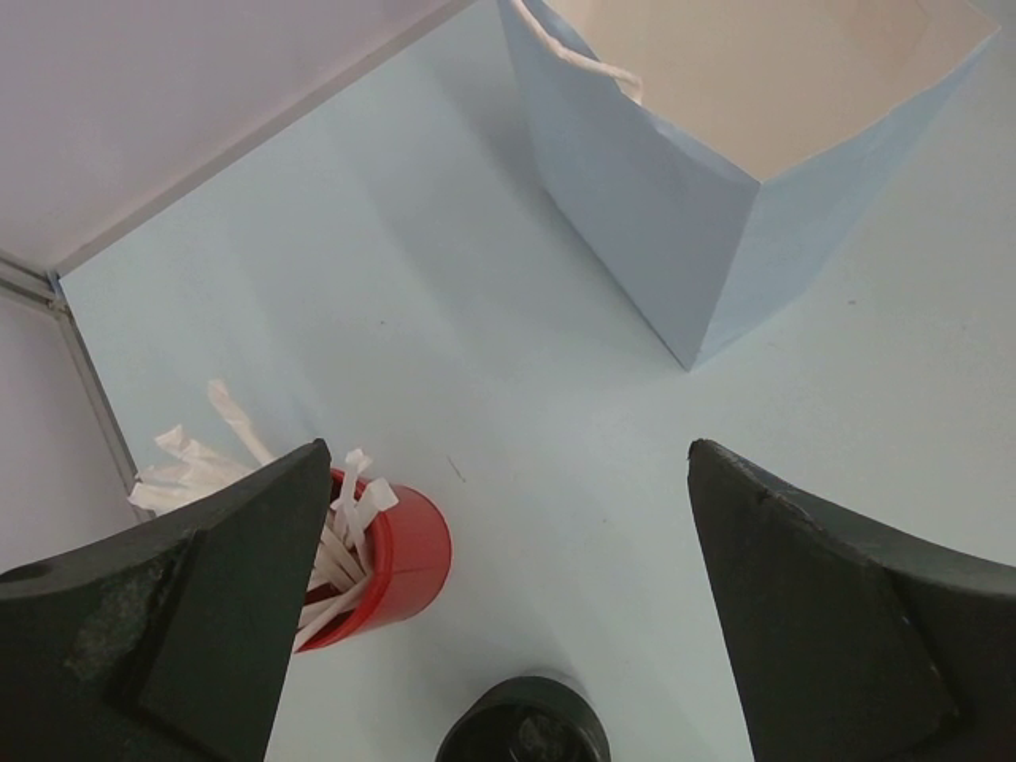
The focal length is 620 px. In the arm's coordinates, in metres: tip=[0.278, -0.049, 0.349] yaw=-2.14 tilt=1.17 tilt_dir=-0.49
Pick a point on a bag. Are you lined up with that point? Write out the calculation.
Bag: pixel (715, 157)
Spot straight below the gripper: (592, 531)
Offset right in the picture ≈ 0.070 m
Offset up in the picture ≈ 0.127 m
Picture right, in the arm's axes = (cos(yaw), sin(yaw)) = (cos(-2.14), sin(-2.14)) = (-0.539, -0.842)
Picture up, in the arm's axes = (-sin(yaw), cos(yaw)) = (0.842, -0.539)
Move = offset right × picture right + offset up × picture up = 0.070 × (-0.539, -0.842) + 0.127 × (0.842, -0.539) = (0.069, -0.127) m
New position = tip + move = (0.278, -0.049) + (0.069, -0.127) = (0.347, -0.176) m
Length of the move = √(0.069² + (-0.127)²) = 0.145 m
Lined up (within 0.02 m)? 0.145 ≥ 0.02, so no
